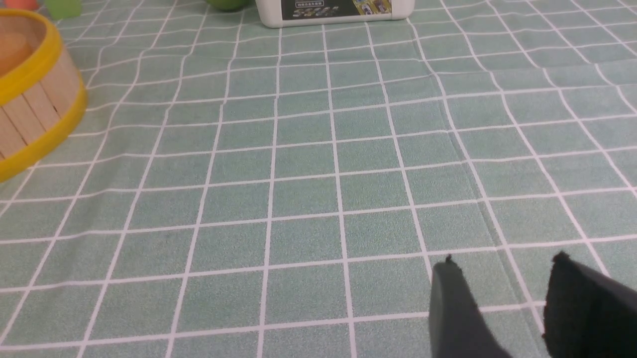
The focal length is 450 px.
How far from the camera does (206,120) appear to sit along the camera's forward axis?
39.2 cm

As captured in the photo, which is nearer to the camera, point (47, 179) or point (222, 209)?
point (222, 209)

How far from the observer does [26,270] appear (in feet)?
0.952

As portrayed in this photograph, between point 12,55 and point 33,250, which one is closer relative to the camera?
point 33,250

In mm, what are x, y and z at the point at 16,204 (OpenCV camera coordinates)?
(-235, 13, 341)

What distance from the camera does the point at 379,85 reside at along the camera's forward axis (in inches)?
15.98

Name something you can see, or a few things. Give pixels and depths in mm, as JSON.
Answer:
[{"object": "basket", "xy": [34, 114], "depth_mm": 365}]

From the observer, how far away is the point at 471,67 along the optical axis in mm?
418

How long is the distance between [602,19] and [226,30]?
40.6 centimetres

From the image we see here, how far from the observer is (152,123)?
39.8cm

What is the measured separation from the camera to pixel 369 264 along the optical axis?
262 millimetres

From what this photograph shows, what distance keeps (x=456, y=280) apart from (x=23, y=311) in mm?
271

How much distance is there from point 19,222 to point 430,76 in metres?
0.349

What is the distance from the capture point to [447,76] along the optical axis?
0.408 meters

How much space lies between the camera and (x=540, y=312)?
232mm

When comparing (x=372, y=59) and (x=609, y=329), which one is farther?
(x=372, y=59)

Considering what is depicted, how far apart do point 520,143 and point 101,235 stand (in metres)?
0.301

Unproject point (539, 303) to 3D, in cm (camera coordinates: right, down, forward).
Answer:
(11.0, 6.1, 23.6)
